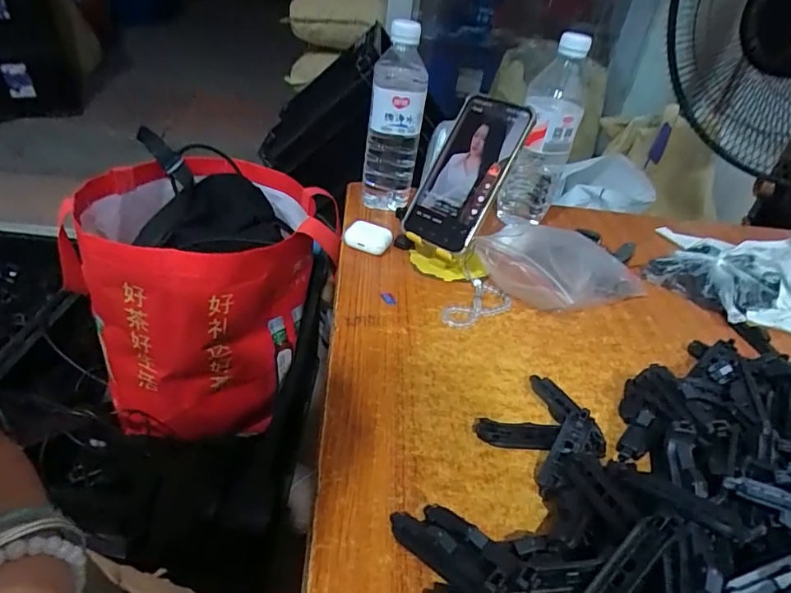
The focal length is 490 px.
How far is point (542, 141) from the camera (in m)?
0.569
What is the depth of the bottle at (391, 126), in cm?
56.5
